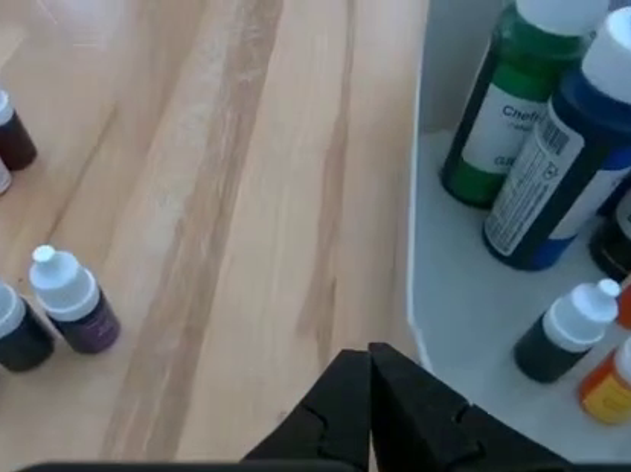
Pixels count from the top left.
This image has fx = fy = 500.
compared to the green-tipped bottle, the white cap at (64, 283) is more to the left in this shot.
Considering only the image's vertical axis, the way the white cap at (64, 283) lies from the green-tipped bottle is down.
